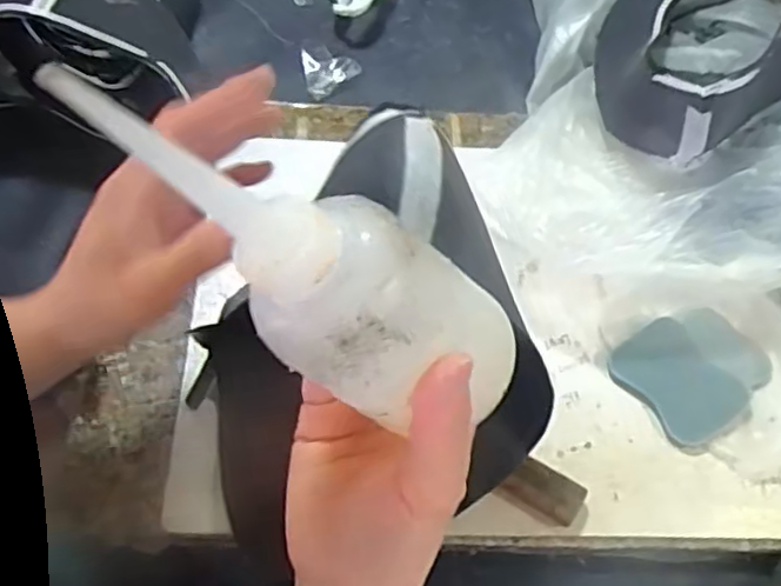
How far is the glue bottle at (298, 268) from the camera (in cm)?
22.7
